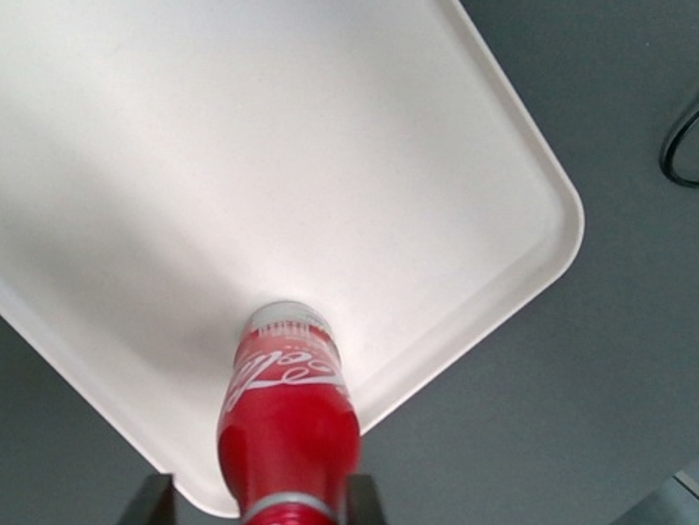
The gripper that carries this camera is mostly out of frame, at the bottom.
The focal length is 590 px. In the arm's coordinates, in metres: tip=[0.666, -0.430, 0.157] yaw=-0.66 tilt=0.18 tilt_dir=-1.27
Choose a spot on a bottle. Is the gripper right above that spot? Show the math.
Bottle: pixel (289, 423)
Spot straight below the gripper: (251, 503)
Error right in the picture ≈ 0.013 m
Error up in the picture ≈ 0.014 m
Picture right, in the arm's axes = (cos(yaw), sin(yaw)) = (cos(-0.66), sin(-0.66)) = (0.790, -0.613)
Picture up, in the arm's axes = (-sin(yaw), cos(yaw)) = (0.613, 0.790)
Move = error right × picture right + error up × picture up = 0.013 × (0.790, -0.613) + 0.014 × (0.613, 0.790) = (0.019, 0.003) m
Goal = tip + move = (0.666, -0.430) + (0.019, 0.003) = (0.685, -0.427) m
Length of the move = √(0.019² + 0.003²) = 0.019 m
Lined up (within 0.02 m)? 0.019 < 0.02, so yes
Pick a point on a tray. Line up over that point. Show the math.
Tray: pixel (151, 137)
Spot straight below the gripper: (251, 503)
Error right in the picture ≈ -0.031 m
Error up in the picture ≈ 0.102 m
Picture right, in the arm's axes = (cos(yaw), sin(yaw)) = (cos(-0.66), sin(-0.66)) = (0.790, -0.613)
Picture up, in the arm's axes = (-sin(yaw), cos(yaw)) = (0.613, 0.790)
Move = error right × picture right + error up × picture up = -0.031 × (0.790, -0.613) + 0.102 × (0.613, 0.790) = (0.038, 0.100) m
Goal = tip + move = (0.666, -0.430) + (0.038, 0.100) = (0.704, -0.330) m
Length of the move = √(0.038² + 0.100²) = 0.107 m
Lined up before moving (within 0.02 m)? 0.107 ≥ 0.02, so no
